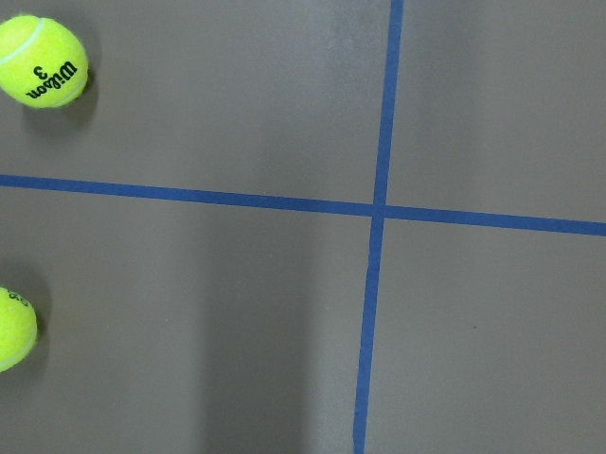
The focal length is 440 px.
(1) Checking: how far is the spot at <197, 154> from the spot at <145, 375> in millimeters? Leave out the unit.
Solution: 192
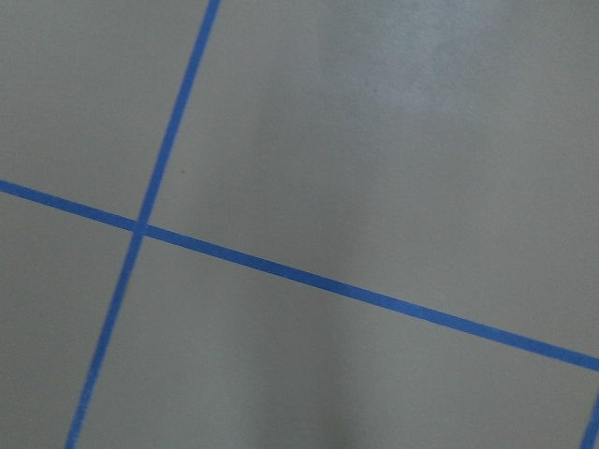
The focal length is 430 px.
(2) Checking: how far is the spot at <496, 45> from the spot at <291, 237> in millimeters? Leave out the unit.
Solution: 211
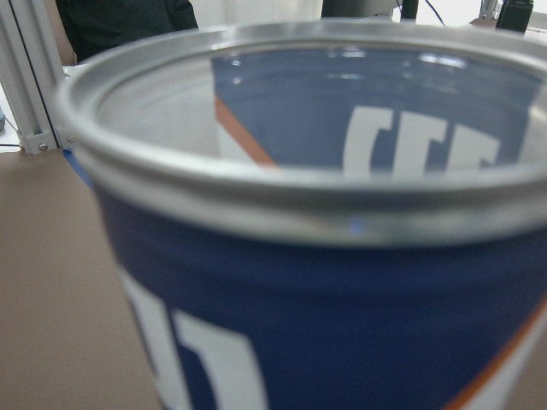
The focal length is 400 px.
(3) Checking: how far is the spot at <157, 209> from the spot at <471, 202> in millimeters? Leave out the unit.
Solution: 103
